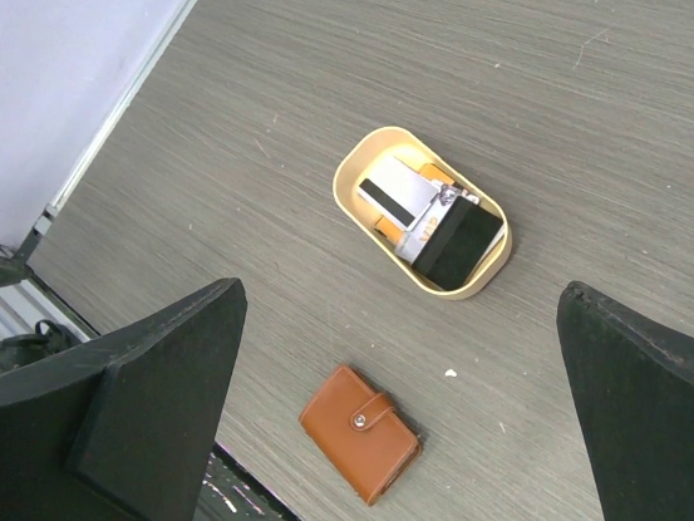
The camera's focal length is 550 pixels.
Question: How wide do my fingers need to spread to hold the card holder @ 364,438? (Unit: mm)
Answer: 106

